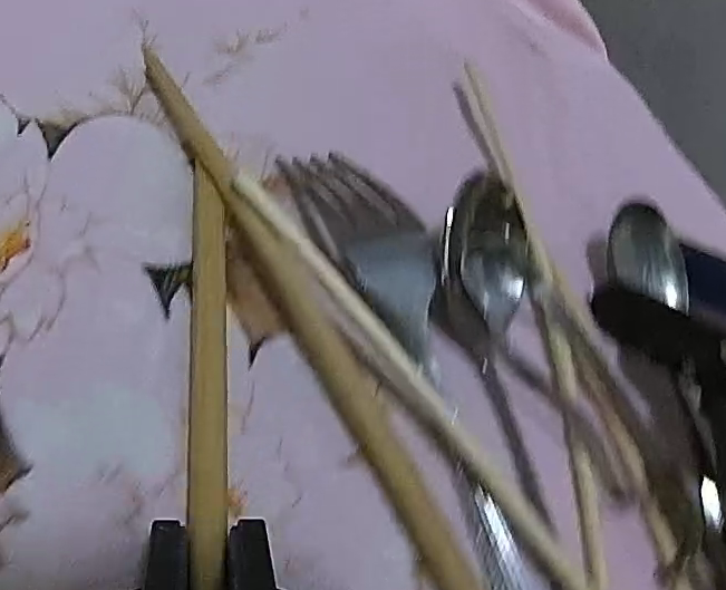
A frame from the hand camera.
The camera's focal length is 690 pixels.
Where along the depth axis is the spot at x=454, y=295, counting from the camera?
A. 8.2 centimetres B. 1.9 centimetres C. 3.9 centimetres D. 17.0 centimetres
D
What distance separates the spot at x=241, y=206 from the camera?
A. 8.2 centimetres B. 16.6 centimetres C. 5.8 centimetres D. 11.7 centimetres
B
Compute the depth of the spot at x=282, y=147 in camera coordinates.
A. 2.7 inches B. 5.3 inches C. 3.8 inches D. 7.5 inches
D
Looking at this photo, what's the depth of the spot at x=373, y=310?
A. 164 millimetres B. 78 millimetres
A
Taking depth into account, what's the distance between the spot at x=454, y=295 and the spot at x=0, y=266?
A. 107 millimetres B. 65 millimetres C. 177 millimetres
A
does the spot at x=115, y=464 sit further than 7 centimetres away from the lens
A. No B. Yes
B
